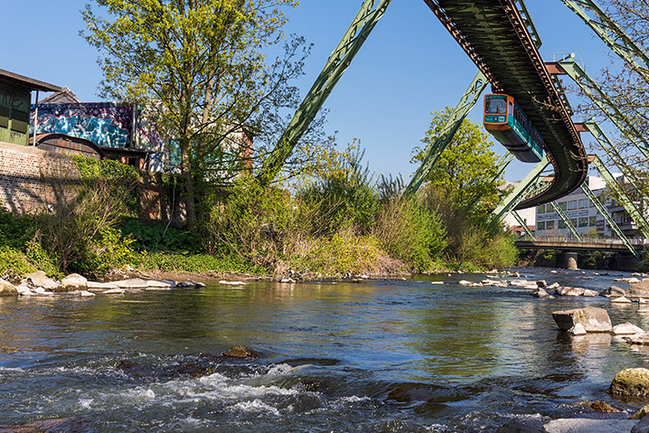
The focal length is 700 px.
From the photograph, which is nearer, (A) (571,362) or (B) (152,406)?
(B) (152,406)

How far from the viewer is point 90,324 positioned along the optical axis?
9.68m

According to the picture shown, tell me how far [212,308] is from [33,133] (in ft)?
83.6

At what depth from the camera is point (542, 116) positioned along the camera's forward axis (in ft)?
115

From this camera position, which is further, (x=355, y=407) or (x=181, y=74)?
(x=181, y=74)

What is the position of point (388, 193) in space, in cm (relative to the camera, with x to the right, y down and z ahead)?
(274, -97, 3016)

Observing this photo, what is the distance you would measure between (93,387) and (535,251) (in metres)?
62.4

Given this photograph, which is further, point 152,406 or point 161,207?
point 161,207

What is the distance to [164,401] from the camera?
5.26 m

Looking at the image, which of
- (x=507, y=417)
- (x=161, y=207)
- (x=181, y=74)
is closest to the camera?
(x=507, y=417)

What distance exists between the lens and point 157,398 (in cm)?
536

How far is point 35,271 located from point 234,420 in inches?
477

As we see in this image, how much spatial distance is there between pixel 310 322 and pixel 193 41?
13.2 metres

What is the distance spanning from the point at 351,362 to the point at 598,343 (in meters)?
3.79

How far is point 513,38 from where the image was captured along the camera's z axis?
25.2 metres

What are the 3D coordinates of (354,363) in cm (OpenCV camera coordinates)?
(32, 156, 734)

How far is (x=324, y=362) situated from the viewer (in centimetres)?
733

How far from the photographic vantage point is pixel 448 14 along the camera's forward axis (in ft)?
75.7

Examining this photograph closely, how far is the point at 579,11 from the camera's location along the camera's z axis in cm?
2843

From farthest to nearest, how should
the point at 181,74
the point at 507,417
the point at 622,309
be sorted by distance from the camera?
1. the point at 181,74
2. the point at 622,309
3. the point at 507,417

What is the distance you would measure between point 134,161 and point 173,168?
176 inches

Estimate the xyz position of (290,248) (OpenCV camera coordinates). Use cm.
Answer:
(-110, 103, 2251)

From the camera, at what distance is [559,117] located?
110 feet
